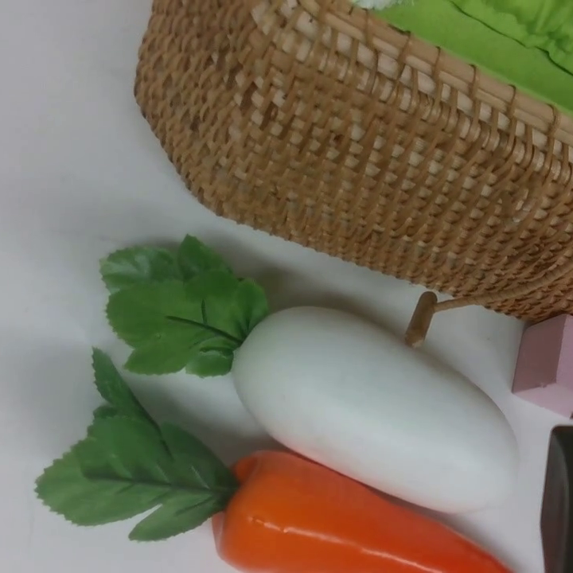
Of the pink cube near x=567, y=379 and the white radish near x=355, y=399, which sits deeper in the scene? the pink cube
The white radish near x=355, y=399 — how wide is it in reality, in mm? 54 millimetres
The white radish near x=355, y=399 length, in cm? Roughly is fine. 12 centimetres
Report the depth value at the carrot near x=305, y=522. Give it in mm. 252 millimetres
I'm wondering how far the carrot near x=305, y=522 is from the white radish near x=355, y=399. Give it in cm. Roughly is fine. 5 centimetres
